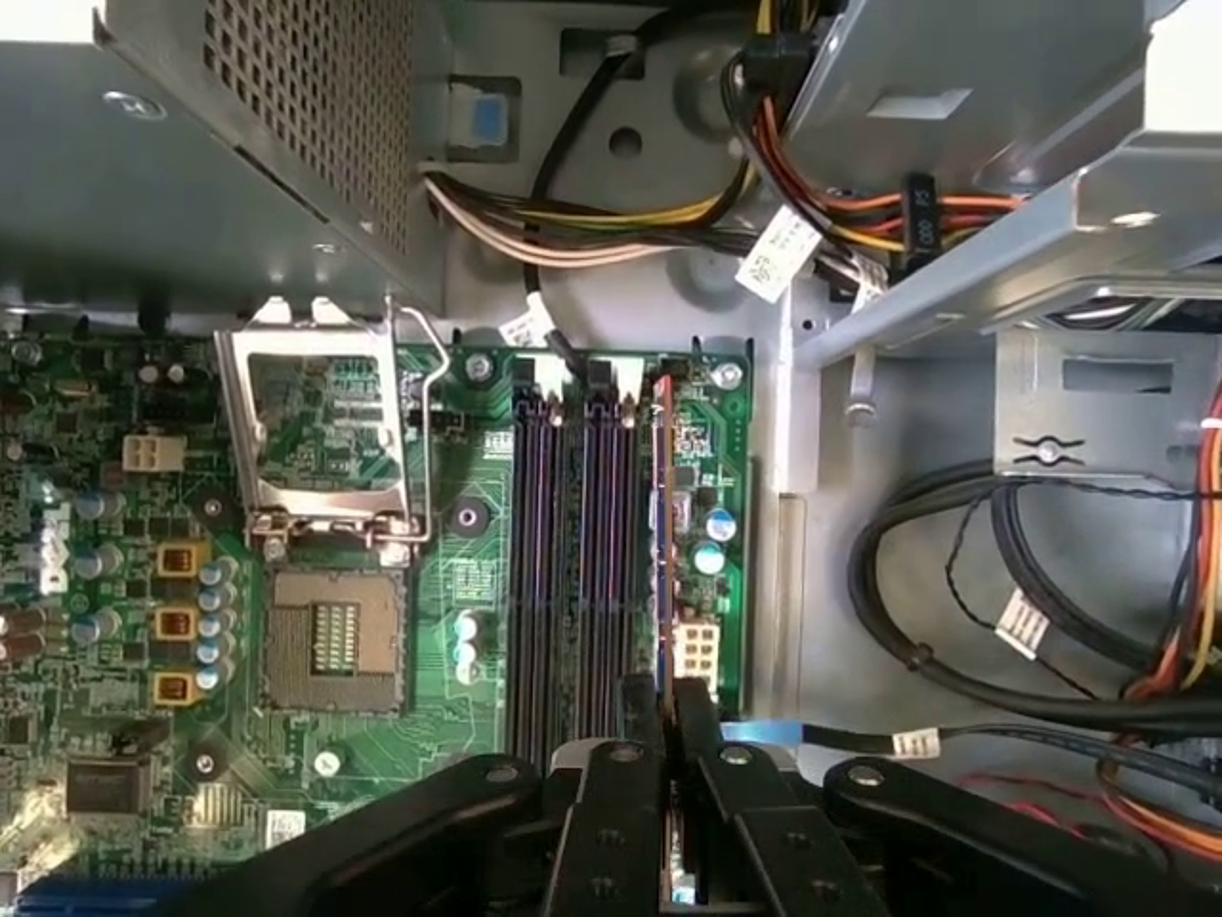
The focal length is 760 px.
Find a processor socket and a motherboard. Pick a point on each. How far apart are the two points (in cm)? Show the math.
Processor socket: at (338, 640), depth ≈ 21.9 cm
Motherboard: at (115, 633), depth ≈ 22.0 cm
Gap in the image plane ≈ 6.7 cm
Depth gap = 22.0 - 21.9 = 0.1 cm
Distance = √(gap in the image plane² + depth gap²) = √(6.7² + 0.1²) = 6.7 cm
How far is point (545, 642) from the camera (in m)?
0.214
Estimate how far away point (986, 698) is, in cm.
21.2
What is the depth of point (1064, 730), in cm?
22.7
